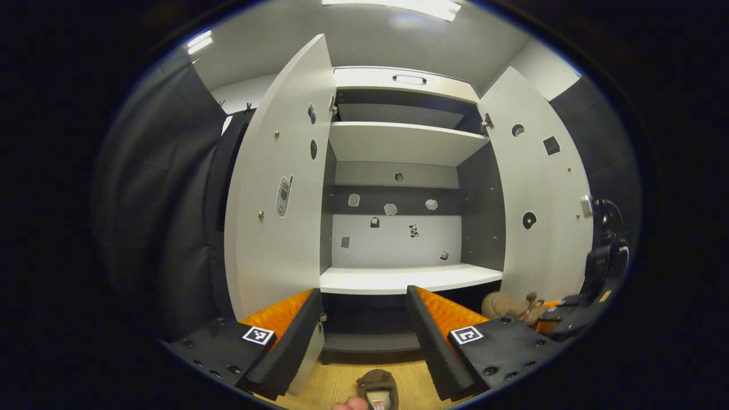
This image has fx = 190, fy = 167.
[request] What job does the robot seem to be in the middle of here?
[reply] It seems to be working at an open cabinet, perhaps to put something in or take something out, though the exact task isn't clear.
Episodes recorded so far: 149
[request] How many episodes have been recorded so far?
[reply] 149 episodes
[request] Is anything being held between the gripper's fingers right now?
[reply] No, there is nothing held between the fingers.
[request] What's the distance from my viewpoint to the shoe cabinet seen at (398,143)? I need it in inches.
[reply] 23.0 inches
[request] Hey, which is nearer the camera, point (257,130) or point (354,196)?
[reply] Point (257,130)
[request] Work out how far point (470,232) is from the camera's viewpoint. I need it in inches.
[reply] 24.6 inches
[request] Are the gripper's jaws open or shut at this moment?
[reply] The jaws are open, with a wide gap between them.
